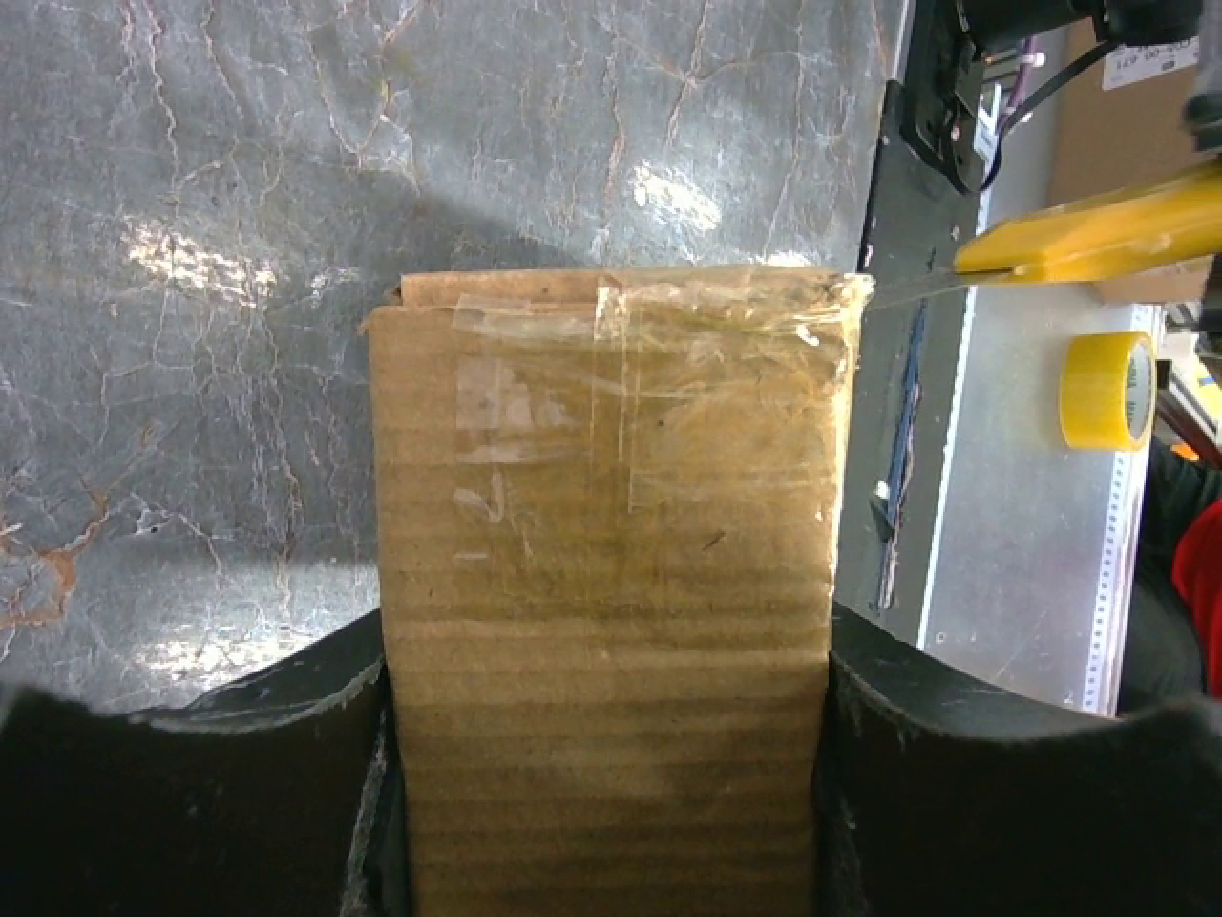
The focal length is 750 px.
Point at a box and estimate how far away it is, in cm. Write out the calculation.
Position in the image: (608, 449)
Opposite edges: (382, 593), (830, 590)
Apparent size = √((830 - 382)² + (593 - 590)²) = 448 px
Actual size ≈ 5.0 cm
Distance = focal length × actual size / apparent size = 750 × 5.0 / 448 = 8.4 cm
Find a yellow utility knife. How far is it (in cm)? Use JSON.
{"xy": [1138, 228], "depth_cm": 7.7}
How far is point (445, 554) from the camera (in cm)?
8.1
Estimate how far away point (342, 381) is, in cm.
21.0
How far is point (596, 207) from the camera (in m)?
0.27
